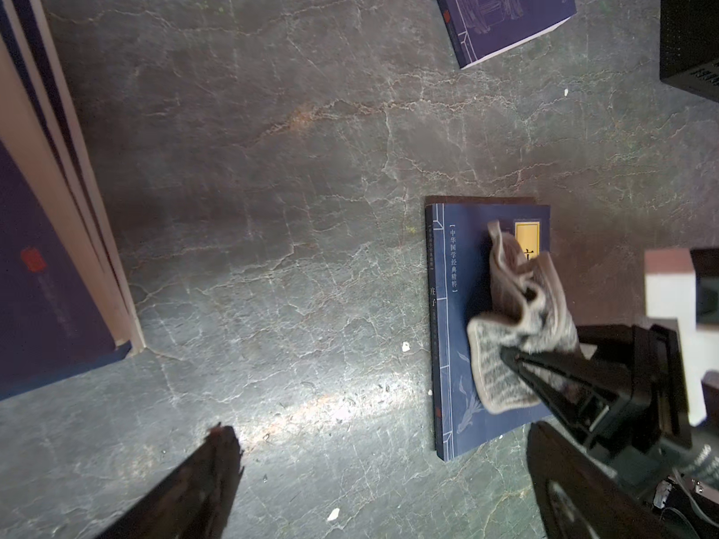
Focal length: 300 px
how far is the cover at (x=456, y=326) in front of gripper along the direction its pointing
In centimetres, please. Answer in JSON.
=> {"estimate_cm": 13.0}
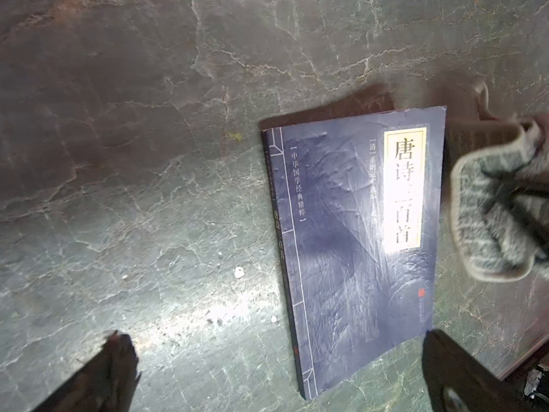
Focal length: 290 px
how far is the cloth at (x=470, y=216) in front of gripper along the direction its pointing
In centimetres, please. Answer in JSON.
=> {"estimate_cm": 13.5}
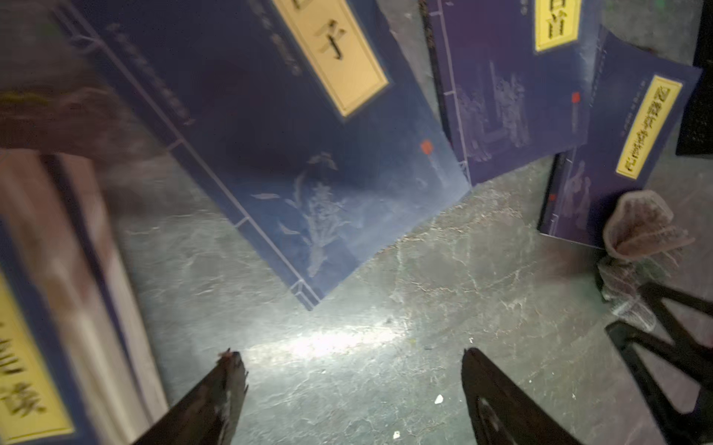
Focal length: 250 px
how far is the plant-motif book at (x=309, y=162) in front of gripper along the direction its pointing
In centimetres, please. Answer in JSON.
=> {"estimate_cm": 8.7}
